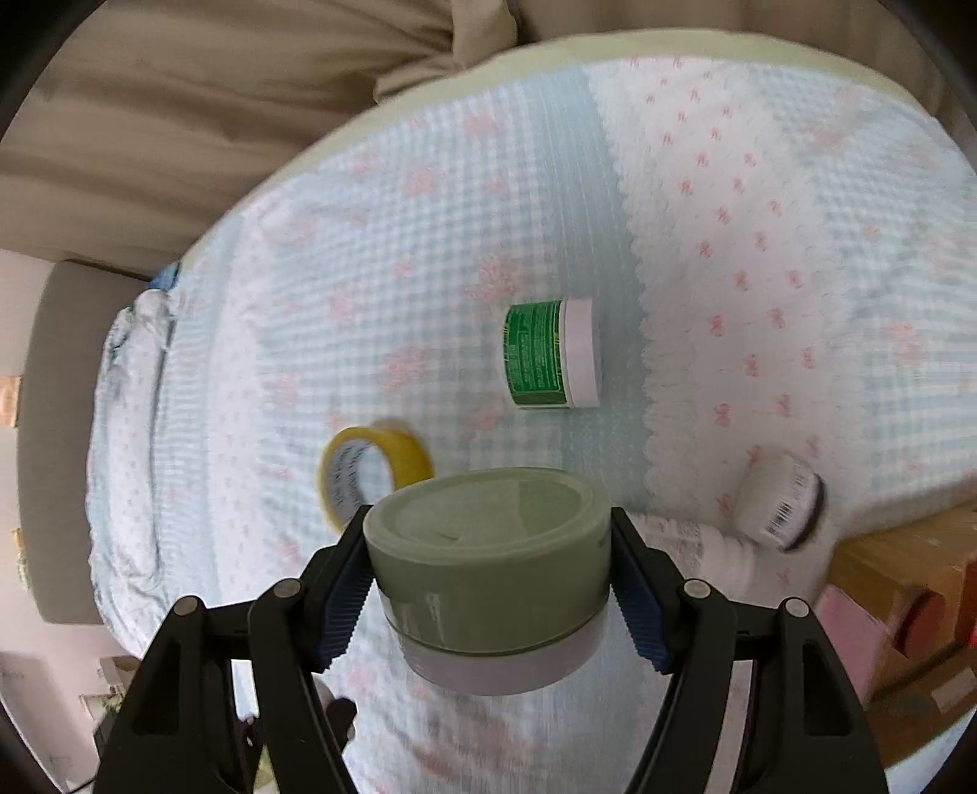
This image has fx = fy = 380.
**Question:** Horizontal position check: is the white lid right or left of the small white bottle in the image? Format: JSON
**Answer:** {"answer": "left"}

**Question:** To get to the small white bottle, does the white lid need to travel up or down in the frame? Format: JSON
**Answer:** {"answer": "down"}

**Question:** relative to the yellow tape roll, is the small white bottle left or right in the picture? Format: JSON
**Answer:** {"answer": "right"}

